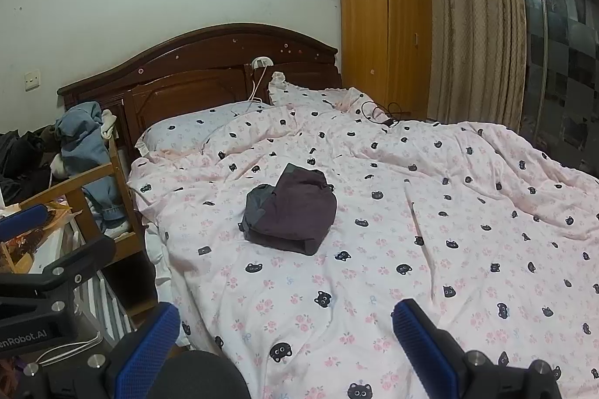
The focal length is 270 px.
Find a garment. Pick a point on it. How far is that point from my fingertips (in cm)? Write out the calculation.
Where the fingertips would meet: pixel (288, 298), depth ≈ 12.9 cm
Garment: pixel (292, 214), depth ≈ 52.9 cm
Forward = object depth − fingertip depth = 52.9 − 12.9 = 40.0 cm
Right of the fingertips ≈ 1.1 cm
Down from the fingertips ≈ -5.5 cm
Straight-line distance = √(forward² + right² + down²) = √(40.0² + 1.1² + (-5.5)²) = 40.4 cm
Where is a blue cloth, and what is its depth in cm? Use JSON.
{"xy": [78, 130], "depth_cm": 73.0}
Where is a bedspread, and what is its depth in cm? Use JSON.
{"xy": [515, 250], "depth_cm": 47.3}
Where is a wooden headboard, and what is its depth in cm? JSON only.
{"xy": [202, 68], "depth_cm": 120.0}
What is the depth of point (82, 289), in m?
0.49
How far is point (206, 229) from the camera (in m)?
0.57
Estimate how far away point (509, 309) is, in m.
0.35
